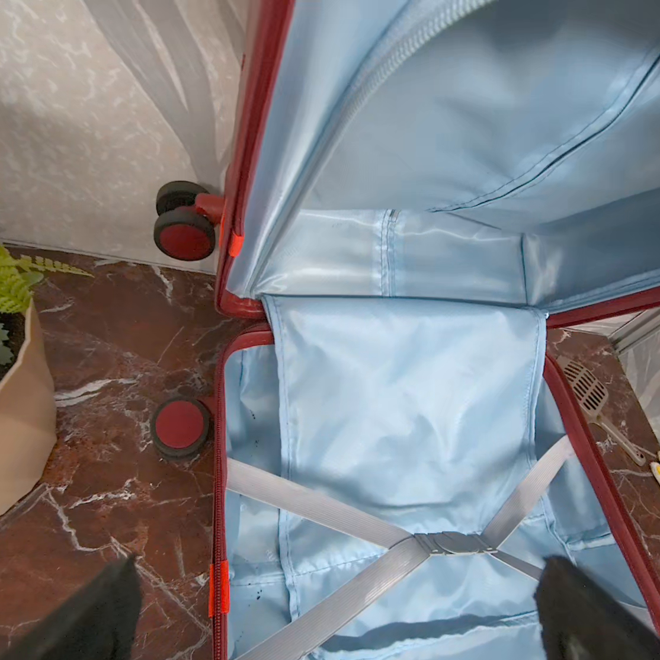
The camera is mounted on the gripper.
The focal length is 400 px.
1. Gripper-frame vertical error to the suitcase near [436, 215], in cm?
2.8 cm up
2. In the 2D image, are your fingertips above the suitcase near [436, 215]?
no
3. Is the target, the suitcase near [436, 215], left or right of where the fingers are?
right
